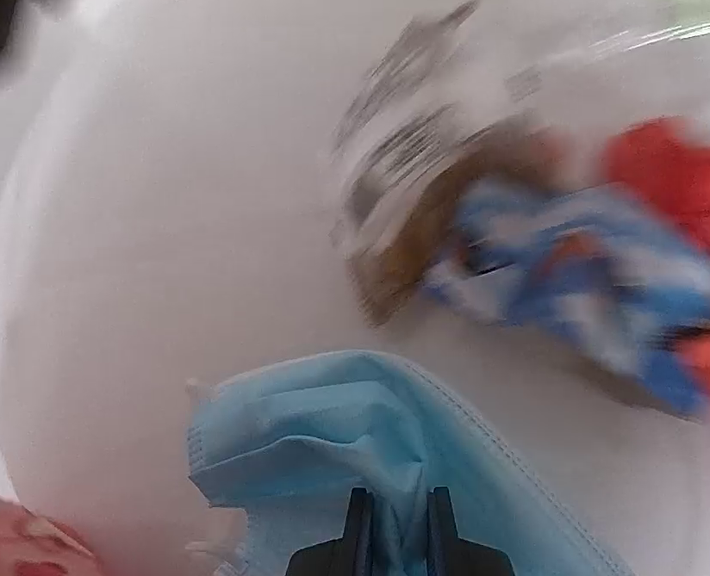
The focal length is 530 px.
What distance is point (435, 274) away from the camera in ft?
0.605

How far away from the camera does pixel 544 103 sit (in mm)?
239

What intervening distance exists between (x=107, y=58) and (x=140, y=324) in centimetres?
47.1

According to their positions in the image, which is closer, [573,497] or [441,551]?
[441,551]

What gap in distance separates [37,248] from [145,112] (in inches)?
6.21

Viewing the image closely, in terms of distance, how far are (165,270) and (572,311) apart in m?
0.250

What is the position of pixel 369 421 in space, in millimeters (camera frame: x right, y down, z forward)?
(3, 31, 123)

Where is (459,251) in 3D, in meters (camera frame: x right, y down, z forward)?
(0.035, -0.013, 0.177)

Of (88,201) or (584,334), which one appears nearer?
(584,334)

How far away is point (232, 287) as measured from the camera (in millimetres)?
280

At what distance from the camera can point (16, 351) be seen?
1.246ft

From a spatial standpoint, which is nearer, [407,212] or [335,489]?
[335,489]

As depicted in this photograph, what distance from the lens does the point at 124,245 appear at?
35.3 centimetres

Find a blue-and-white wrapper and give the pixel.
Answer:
[571,271]

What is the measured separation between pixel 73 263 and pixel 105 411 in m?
0.153

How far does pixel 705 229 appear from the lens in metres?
0.139

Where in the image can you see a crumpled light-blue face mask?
[313, 435]

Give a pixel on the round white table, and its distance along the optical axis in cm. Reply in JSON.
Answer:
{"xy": [123, 219], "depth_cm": 37.0}

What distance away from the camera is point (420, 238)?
0.627 ft

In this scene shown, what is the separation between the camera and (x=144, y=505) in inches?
9.69
